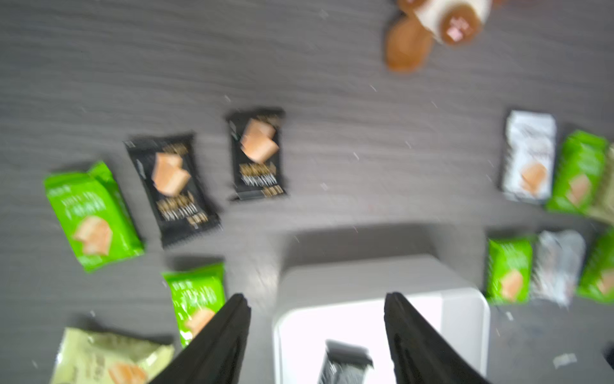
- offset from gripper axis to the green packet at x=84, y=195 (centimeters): left: 18.8, up: 0.2
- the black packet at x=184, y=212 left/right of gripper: left
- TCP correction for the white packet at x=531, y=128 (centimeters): right: 23.0, up: 3.8
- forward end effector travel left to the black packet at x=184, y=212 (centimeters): 9.7
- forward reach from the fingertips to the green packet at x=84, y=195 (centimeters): 9.3
